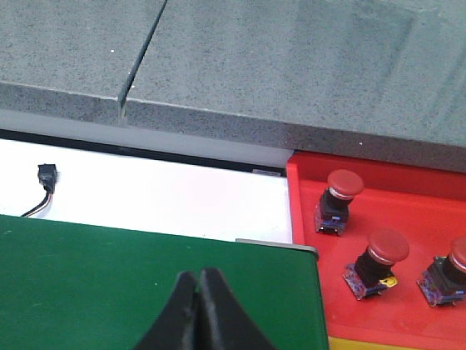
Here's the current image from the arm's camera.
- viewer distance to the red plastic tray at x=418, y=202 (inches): 21.2
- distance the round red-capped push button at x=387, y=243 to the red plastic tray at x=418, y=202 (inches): 7.6
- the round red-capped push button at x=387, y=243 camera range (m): 0.385
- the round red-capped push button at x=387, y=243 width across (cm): 3.7
